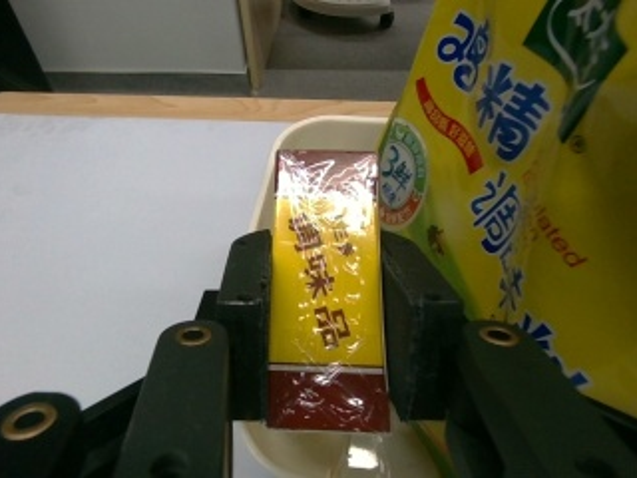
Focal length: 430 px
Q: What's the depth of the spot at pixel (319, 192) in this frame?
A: Approx. 0.106 meters
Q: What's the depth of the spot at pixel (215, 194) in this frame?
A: Approx. 0.297 meters
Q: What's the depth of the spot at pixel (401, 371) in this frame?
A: Approx. 0.084 meters
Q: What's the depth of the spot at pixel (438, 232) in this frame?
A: Approx. 0.143 meters
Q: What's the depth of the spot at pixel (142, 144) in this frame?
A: Approx. 0.332 meters
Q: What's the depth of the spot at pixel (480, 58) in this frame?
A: Approx. 0.112 meters
